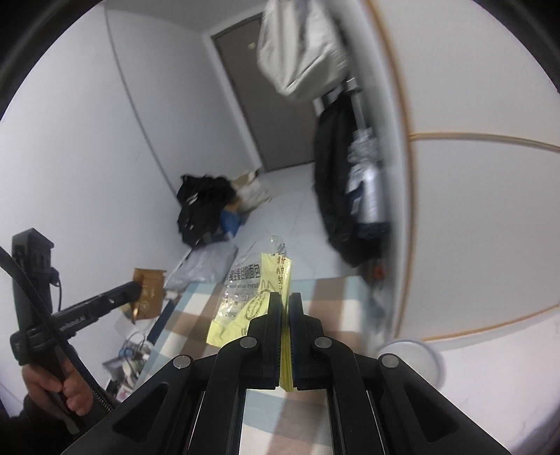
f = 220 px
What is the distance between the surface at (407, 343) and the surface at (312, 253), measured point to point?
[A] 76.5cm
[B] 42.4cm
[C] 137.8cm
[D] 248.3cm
A
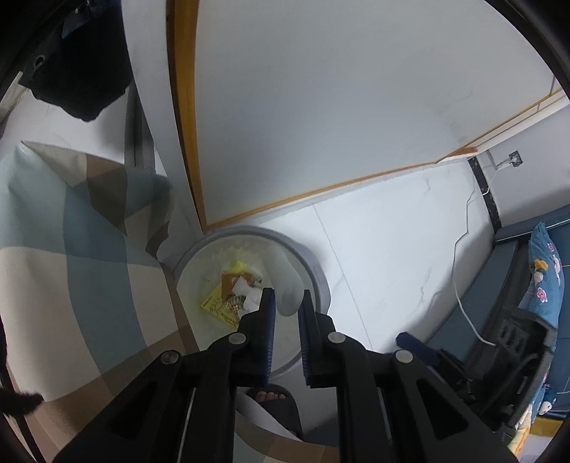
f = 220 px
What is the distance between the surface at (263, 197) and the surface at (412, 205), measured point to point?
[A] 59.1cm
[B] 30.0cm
A
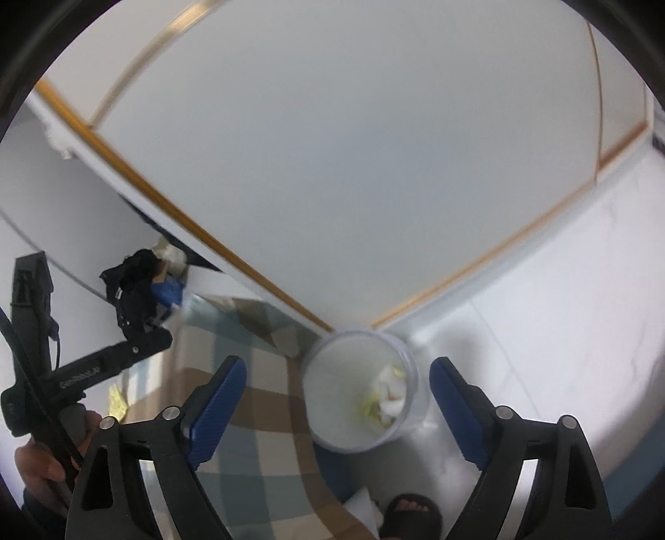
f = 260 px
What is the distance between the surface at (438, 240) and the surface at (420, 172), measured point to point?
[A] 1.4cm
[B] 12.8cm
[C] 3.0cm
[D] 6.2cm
B
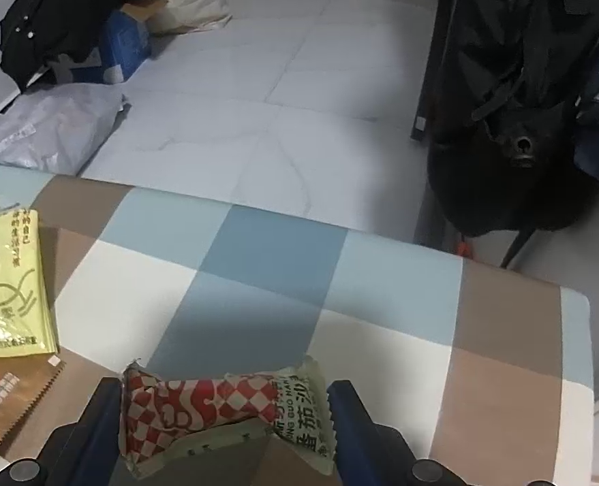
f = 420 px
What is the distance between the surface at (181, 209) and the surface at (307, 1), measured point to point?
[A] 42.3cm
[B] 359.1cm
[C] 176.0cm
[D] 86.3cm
C
